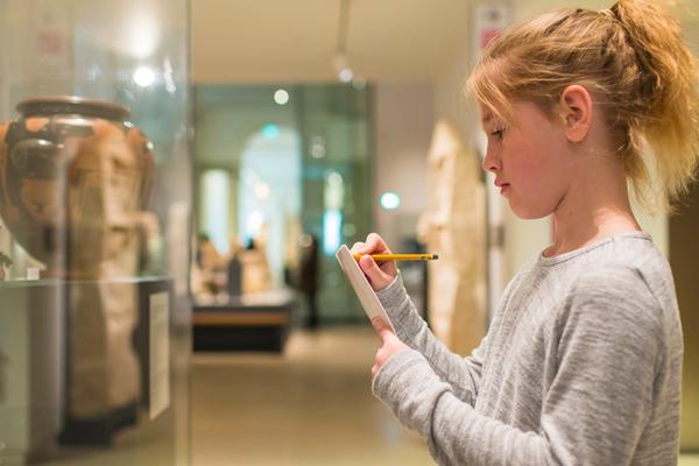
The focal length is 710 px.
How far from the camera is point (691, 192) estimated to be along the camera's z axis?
2.20 m

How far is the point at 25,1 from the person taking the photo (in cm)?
191

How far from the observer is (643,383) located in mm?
787

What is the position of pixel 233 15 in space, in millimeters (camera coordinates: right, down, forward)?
(-829, -1554, 5059)

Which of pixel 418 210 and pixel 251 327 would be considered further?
pixel 251 327

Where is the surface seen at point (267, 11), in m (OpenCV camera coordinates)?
(-0.58, -1.58, 5.04)

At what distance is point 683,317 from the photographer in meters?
2.13

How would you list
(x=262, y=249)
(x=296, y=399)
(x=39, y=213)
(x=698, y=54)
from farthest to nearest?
(x=262, y=249) → (x=296, y=399) → (x=39, y=213) → (x=698, y=54)

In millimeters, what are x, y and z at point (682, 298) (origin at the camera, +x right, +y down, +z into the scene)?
(1011, 200, 2150)

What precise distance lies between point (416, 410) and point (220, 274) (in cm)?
711

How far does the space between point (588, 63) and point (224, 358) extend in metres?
6.46

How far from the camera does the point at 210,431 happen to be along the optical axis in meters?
4.19

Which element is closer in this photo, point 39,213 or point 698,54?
point 698,54

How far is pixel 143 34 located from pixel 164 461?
1465 millimetres

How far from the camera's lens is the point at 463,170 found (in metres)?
4.39

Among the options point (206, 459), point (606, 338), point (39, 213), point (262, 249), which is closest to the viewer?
point (606, 338)

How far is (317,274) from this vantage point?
374 inches

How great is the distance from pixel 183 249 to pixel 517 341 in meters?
1.78

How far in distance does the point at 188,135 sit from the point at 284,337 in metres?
5.29

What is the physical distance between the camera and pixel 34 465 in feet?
7.78

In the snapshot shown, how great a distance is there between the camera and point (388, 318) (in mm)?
1073

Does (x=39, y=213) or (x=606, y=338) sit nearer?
(x=606, y=338)

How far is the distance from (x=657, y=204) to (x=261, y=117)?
1020cm
